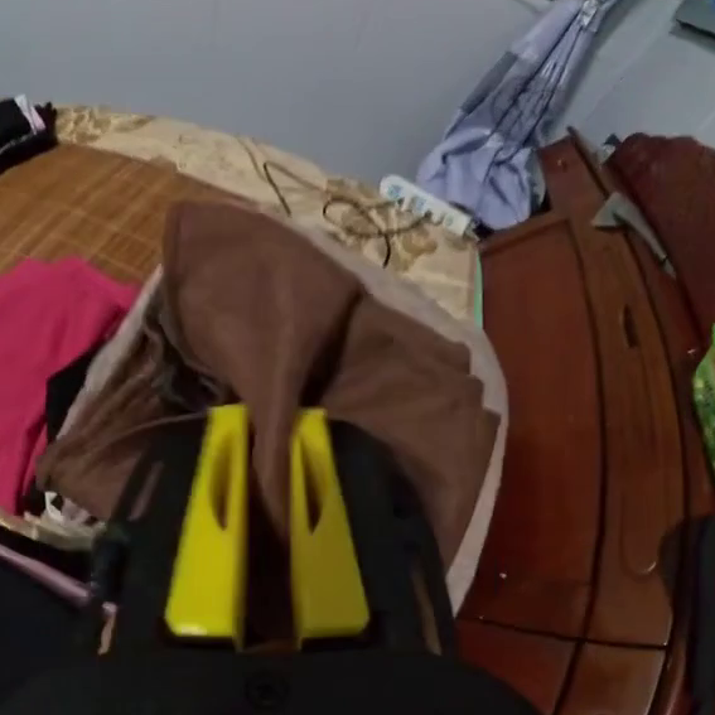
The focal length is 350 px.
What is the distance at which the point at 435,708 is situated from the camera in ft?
0.12

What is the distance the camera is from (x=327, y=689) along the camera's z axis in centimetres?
3.7

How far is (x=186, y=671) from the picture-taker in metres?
0.03

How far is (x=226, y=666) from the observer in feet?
0.12

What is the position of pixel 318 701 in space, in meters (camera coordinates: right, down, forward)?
(-0.003, 0.050, 0.035)

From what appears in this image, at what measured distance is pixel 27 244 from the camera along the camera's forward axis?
41.4 centimetres

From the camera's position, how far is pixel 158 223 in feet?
1.78

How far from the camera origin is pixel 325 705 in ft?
0.12

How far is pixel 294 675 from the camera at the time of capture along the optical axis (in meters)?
0.04

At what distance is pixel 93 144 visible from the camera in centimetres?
58.6

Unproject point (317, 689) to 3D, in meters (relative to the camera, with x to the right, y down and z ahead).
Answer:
(-0.003, 0.049, 0.037)
